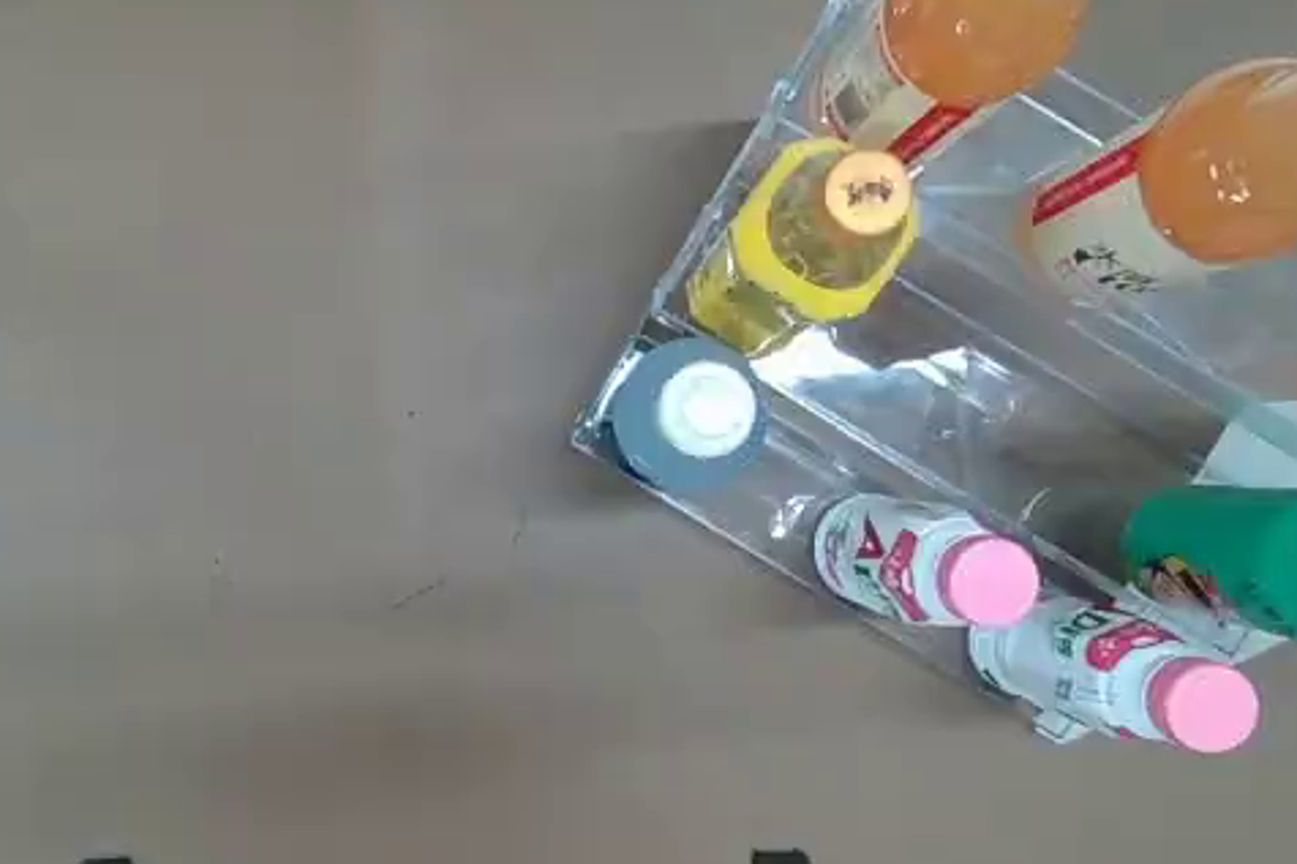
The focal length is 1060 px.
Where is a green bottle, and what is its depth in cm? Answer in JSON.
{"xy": [1282, 557], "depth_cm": 43.4}
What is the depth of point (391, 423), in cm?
66.0
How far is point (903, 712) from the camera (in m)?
0.653
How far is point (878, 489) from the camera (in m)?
0.626
